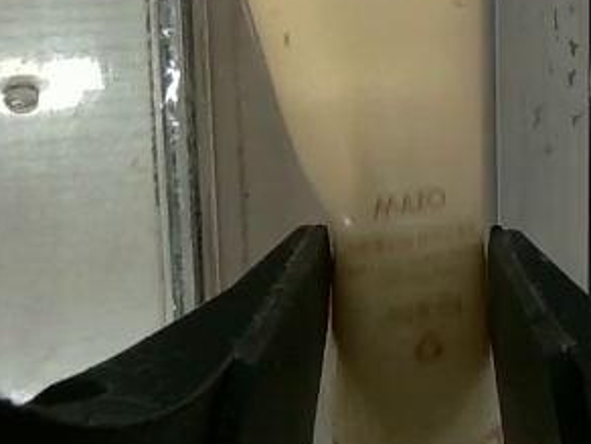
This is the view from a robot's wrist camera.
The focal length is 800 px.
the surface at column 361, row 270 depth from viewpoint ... 14.1 cm.
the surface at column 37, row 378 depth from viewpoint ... 21.2 cm.
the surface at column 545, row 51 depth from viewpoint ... 20.2 cm.
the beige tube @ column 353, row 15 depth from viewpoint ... 13.0 cm.
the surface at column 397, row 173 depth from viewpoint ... 13.6 cm.
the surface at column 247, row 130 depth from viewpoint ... 20.2 cm.
